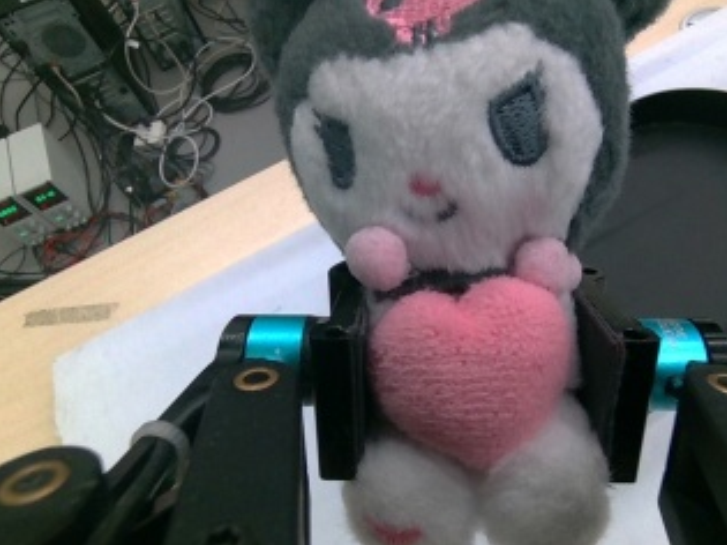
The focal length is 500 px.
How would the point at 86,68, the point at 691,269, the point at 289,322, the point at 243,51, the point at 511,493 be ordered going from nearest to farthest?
the point at 511,493, the point at 289,322, the point at 691,269, the point at 86,68, the point at 243,51

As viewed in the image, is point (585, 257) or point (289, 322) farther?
point (585, 257)

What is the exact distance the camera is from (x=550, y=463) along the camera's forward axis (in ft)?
0.195

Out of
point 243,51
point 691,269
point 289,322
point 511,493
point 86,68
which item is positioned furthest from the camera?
point 243,51

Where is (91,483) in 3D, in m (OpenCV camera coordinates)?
(-0.030, 0.023, 0.058)

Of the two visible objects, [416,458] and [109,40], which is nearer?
[416,458]

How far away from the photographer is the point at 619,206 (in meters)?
0.304

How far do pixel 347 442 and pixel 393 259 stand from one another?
0.085ft

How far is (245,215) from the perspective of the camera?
0.380 m

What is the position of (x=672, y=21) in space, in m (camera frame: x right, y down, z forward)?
(0.252, -0.205, 0.383)

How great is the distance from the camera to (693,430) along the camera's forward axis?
0.063 metres

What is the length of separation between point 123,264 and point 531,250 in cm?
37.2

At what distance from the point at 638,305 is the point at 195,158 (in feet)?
4.014

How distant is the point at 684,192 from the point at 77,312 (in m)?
0.415

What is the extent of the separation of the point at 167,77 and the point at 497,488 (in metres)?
1.618

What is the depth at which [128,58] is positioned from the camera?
133.1 centimetres

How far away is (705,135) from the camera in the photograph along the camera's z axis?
31.5 centimetres

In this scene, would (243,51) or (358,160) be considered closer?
(358,160)

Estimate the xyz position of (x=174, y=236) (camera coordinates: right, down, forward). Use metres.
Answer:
(-0.138, -0.026, 0.384)

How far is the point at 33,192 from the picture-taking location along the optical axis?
1163 millimetres

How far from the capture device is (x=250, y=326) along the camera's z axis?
0.088 meters

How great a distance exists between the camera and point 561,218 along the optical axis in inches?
2.47

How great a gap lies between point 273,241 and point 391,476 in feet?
1.016
